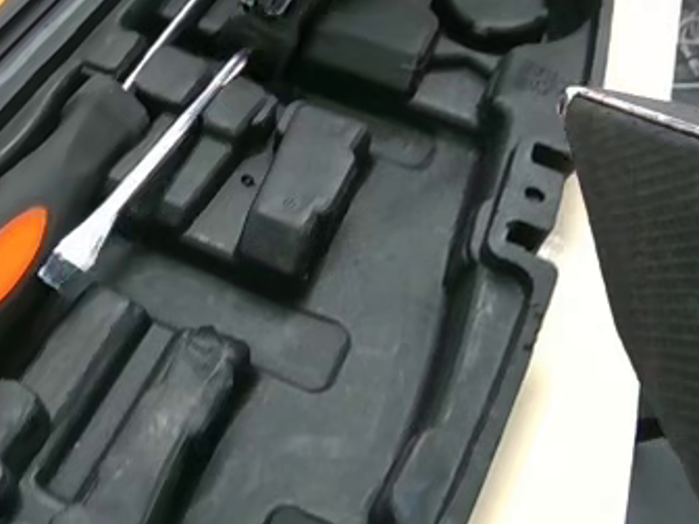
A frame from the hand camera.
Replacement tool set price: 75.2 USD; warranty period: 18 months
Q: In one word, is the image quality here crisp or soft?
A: Soft
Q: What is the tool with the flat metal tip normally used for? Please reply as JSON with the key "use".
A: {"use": "turning slotted screws"}
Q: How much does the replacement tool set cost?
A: 75.2 USD
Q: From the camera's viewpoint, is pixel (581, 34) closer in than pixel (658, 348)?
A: Nope
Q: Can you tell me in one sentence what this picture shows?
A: A black molded plastic tool case, mostly empty in the part we can see, holds screwdrivers on its left side, with a dark textured piece jutting in from the right over a pale surface.
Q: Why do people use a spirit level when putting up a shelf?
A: It shows whether the shelf is truly horizontal, so it doesn't end up sloping.
